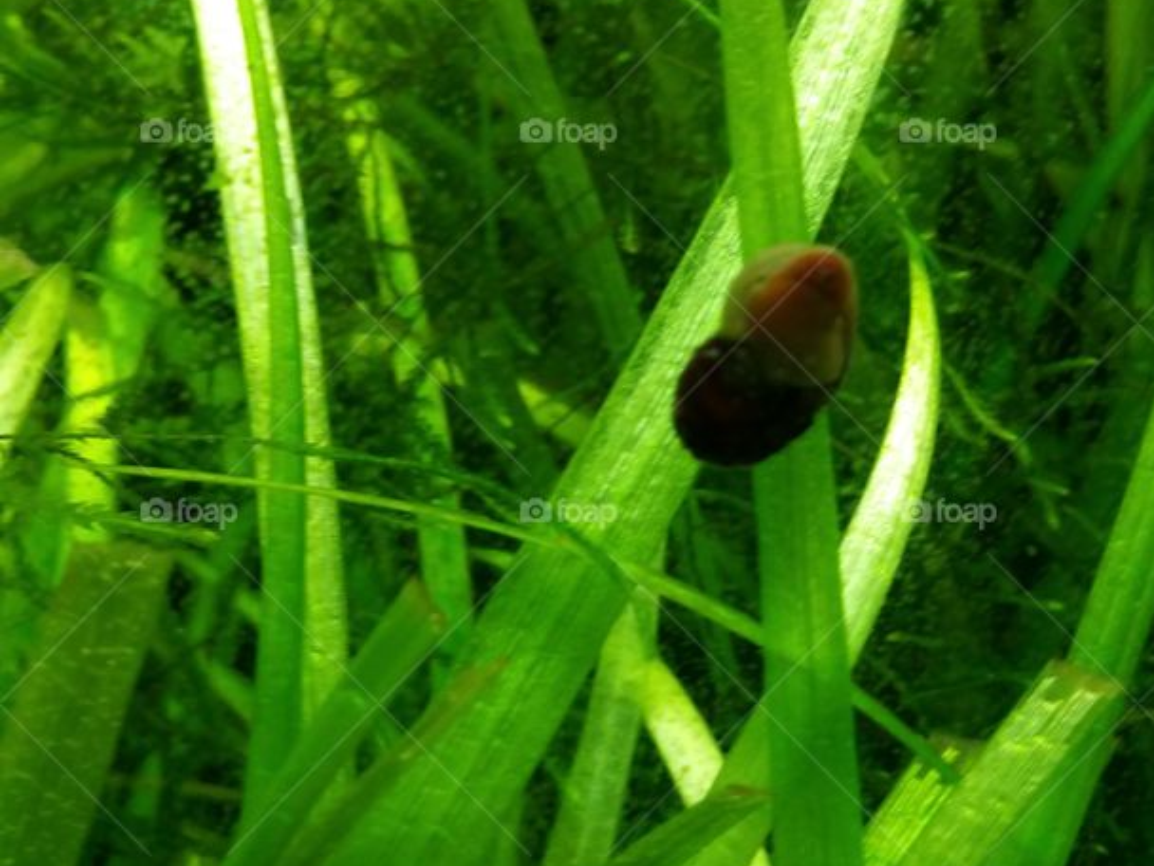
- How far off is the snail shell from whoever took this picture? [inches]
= 5.7
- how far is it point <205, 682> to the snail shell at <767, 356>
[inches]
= 2.5
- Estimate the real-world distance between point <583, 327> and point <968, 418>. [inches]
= 1.3
